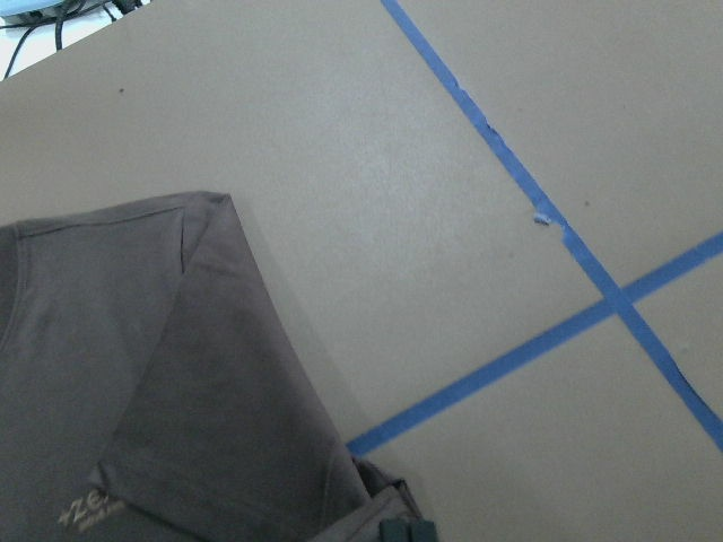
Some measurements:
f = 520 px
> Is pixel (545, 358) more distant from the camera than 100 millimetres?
Yes.
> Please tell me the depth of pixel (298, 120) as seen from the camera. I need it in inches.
About 14.7 inches.
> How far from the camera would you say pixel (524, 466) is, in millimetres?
Roughly 263 millimetres.
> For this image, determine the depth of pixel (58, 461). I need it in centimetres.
That's 30.2 centimetres.
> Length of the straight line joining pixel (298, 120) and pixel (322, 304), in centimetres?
Roughly 14.1 centimetres in a straight line.
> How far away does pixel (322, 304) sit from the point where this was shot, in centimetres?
31.6 centimetres or so.
